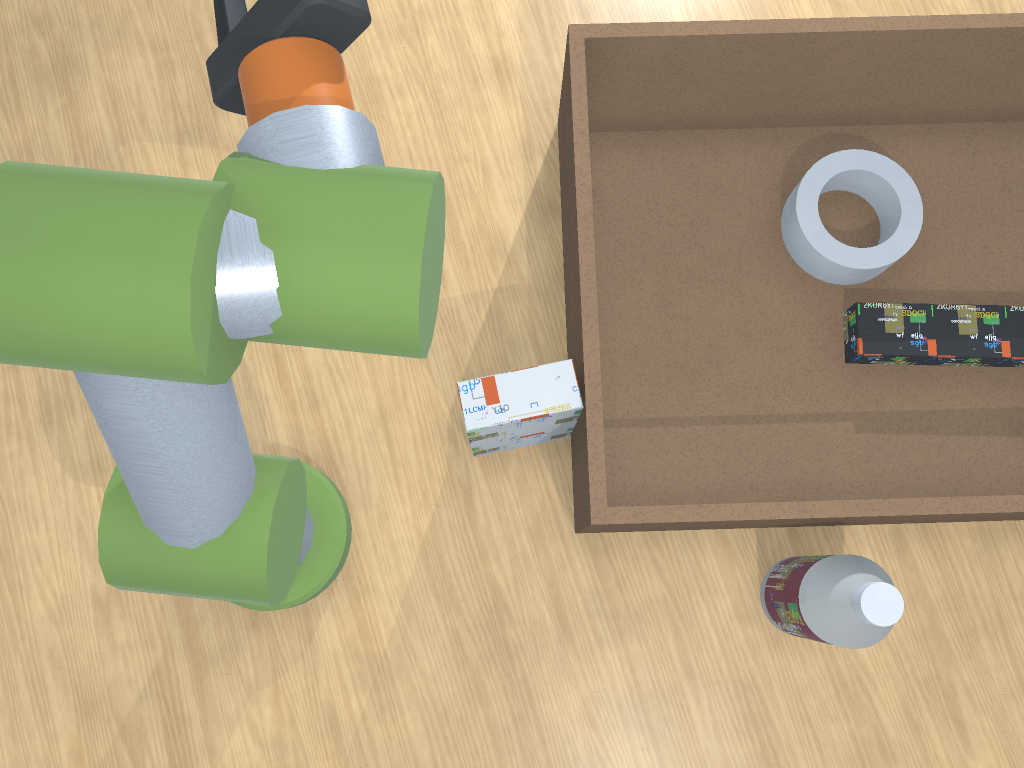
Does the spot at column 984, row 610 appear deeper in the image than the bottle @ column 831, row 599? yes
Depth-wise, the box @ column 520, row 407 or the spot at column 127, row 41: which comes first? box @ column 520, row 407
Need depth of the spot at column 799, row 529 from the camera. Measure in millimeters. 842
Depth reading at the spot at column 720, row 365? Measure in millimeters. 868
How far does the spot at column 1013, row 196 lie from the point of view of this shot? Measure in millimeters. 902
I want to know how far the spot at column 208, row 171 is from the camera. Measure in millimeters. 908
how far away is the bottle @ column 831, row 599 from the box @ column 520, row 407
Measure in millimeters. 267
